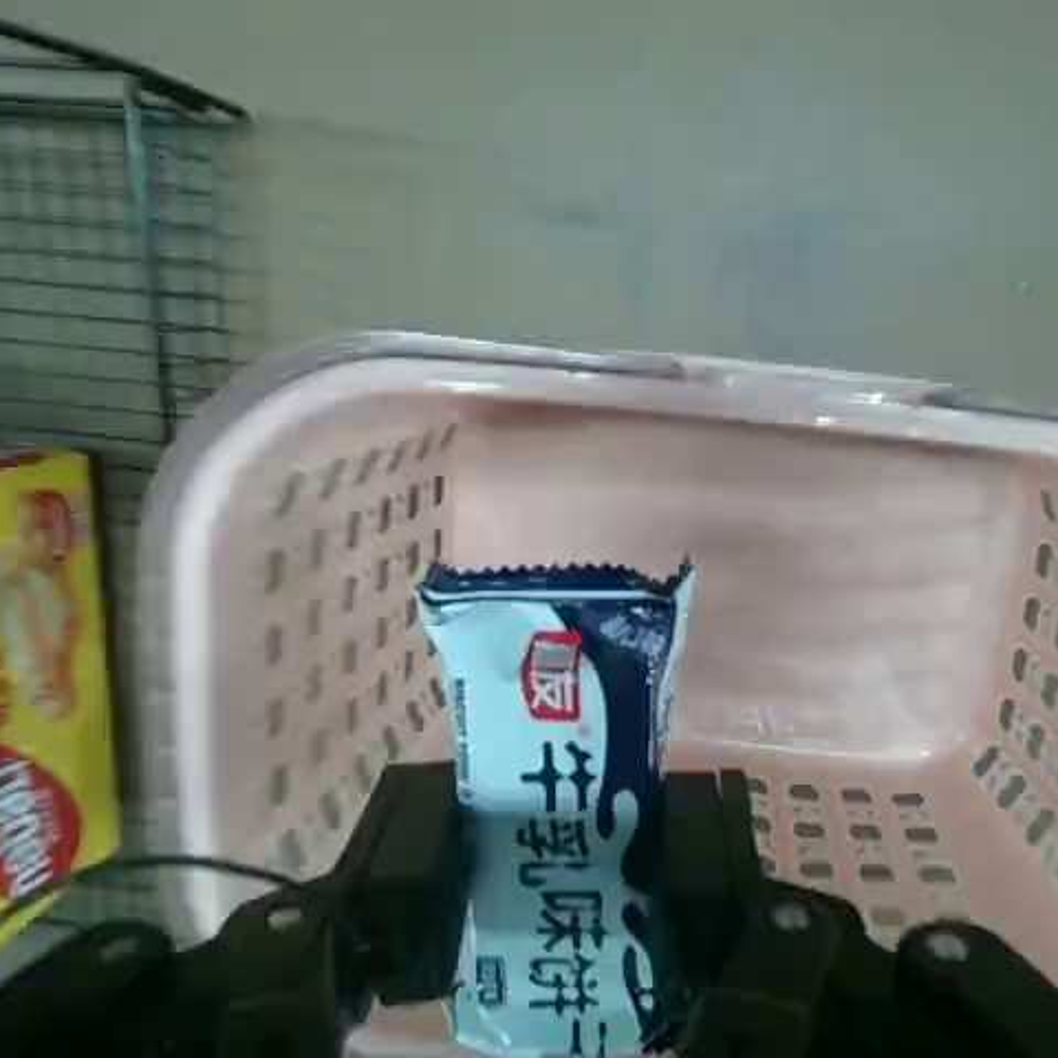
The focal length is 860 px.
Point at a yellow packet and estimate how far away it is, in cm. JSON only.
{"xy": [12, 721], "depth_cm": 34.7}
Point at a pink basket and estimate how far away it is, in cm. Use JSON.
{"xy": [1001, 662], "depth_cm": 35.2}
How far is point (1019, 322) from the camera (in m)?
0.33
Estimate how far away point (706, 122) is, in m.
0.32
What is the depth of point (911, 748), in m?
0.38
